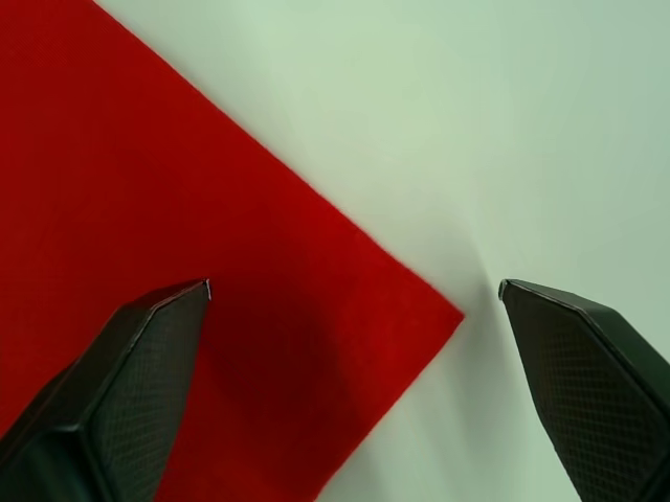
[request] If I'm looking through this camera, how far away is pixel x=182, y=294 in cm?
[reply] The camera is 8.1 centimeters from pixel x=182, y=294.
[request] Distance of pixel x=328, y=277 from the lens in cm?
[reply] Depth: 10.3 centimeters.
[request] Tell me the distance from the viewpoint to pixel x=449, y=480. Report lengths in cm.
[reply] Looks like 10.1 centimeters.
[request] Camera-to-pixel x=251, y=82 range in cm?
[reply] It's roughly 10.8 centimeters from the lens.
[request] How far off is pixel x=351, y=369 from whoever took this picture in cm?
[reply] 10.0 centimeters from the camera.
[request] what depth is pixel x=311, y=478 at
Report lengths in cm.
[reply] 9.6 centimeters or so.
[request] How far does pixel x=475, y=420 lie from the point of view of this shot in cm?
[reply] About 10.3 centimeters.
